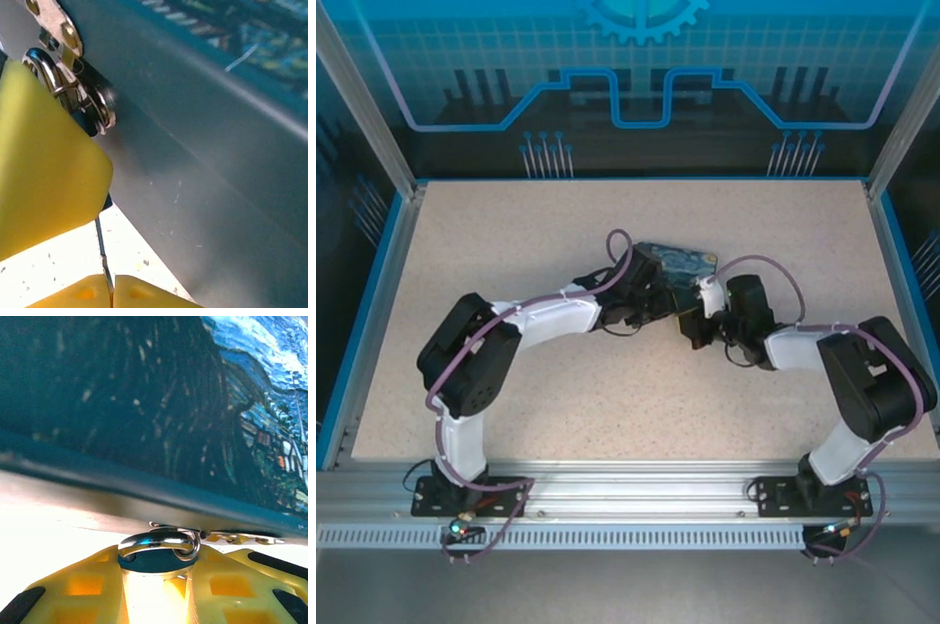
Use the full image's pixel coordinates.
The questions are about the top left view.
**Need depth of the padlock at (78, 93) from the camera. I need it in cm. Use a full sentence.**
The padlock at (78, 93) is at a depth of 8.5 cm.

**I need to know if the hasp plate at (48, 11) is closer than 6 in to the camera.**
yep

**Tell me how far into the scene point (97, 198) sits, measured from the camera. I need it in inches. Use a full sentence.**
The distance between the lens and point (97, 198) is 3.2 in.

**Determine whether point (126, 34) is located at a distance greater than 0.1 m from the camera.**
nope

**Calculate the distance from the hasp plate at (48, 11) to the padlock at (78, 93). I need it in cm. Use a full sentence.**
Measured in 3D, the distance from the hasp plate at (48, 11) to the padlock at (78, 93) is 2.0 cm.

